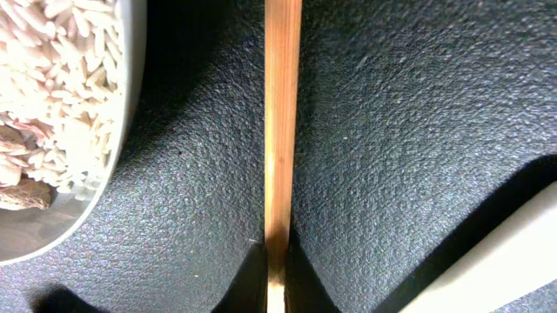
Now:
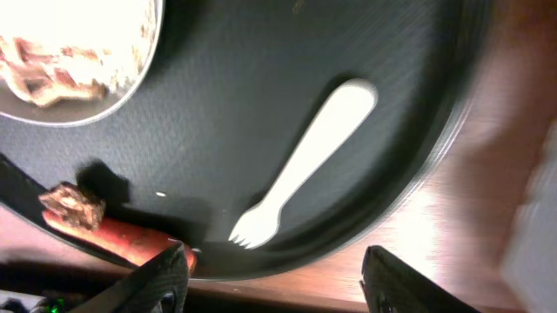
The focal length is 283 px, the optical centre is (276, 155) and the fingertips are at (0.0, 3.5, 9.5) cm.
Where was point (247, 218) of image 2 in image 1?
out of view
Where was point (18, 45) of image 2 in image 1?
out of view
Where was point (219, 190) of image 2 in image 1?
out of view
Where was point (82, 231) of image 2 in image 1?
out of view
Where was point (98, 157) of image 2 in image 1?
[60, 283]
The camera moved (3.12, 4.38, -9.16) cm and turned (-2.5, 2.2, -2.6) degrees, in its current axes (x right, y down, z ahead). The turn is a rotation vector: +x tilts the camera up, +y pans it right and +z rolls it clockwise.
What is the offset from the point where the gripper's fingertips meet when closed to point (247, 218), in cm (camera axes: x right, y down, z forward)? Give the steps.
Match in image 1: out of view, so can't triangulate
Depth: about 22.2 cm
Right of the camera = (x - centre x) * depth / focal length = (247 - 276) * 22.2 / 283 = -2.3 cm
Down from the camera = (y - centre y) * depth / focal length = (218 - 155) * 22.2 / 283 = 4.9 cm
Offset = (right, down, depth) - fingertips = (-2.3, 4.9, 22.2) - (0.0, 3.5, 9.5) = (-2.3, 1.4, 12.7) cm
Would closing now pinch that exact spot? no
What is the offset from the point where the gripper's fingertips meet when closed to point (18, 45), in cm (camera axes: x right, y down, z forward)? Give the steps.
Match in image 1: out of view, so can't triangulate
Depth: about 16.1 cm
Right of the camera = (x - centre x) * depth / focal length = (18 - 276) * 16.1 / 283 = -14.7 cm
Down from the camera = (y - centre y) * depth / focal length = (45 - 155) * 16.1 / 283 = -6.3 cm
Offset = (right, down, depth) - fingertips = (-14.7, -6.3, 16.1) - (0.0, 3.5, 9.5) = (-14.7, -9.8, 6.6) cm
Would closing now pinch that exact spot? no
